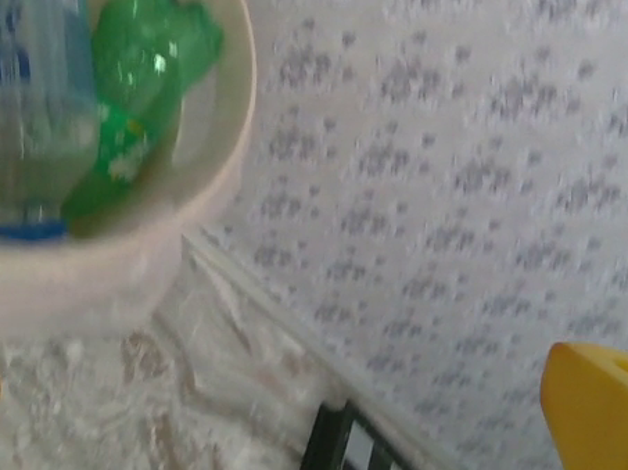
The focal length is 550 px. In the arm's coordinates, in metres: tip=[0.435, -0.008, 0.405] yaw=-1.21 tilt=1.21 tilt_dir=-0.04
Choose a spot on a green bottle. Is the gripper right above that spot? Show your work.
Green bottle: pixel (155, 43)
Where the gripper would land: left of the picture
Gap right in the picture ≈ 0.027 m
Gap up in the picture ≈ 0.180 m
Picture right, in the arm's axes = (cos(yaw), sin(yaw)) = (cos(-1.21), sin(-1.21)) = (0.353, -0.936)
Picture up, in the arm's axes = (-sin(yaw), cos(yaw)) = (0.936, 0.353)
Move = gap right × picture right + gap up × picture up = 0.027 × (0.353, -0.936) + 0.180 × (0.936, 0.353) = (0.178, 0.038) m
New position = tip + move = (0.435, -0.008) + (0.178, 0.038) = (0.613, 0.030) m
Length of the move = √(0.178² + 0.038²) = 0.182 m
Lined up (within 0.02 m)? 0.182 ≥ 0.02, so no
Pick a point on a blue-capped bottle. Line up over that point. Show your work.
Blue-capped bottle: pixel (4, 47)
Where the gripper would land: left of the picture
Gap right in the picture ≈ -0.037 m (as if seen from straight overhead; perspective puts the point's pixel right of the landing spot)
Gap up in the picture ≈ 0.123 m
Picture right, in the arm's axes = (cos(yaw), sin(yaw)) = (cos(-1.21), sin(-1.21)) = (0.353, -0.936)
Picture up, in the arm's axes = (-sin(yaw), cos(yaw)) = (0.936, 0.353)
Move = gap right × picture right + gap up × picture up = -0.037 × (0.353, -0.936) + 0.123 × (0.936, 0.353) = (0.102, 0.078) m
New position = tip + move = (0.435, -0.008) + (0.102, 0.078) = (0.537, 0.070) m
Length of the move = √(0.102² + 0.078²) = 0.128 m
Lined up before moving (within 0.02 m)? 0.128 ≥ 0.02, so no
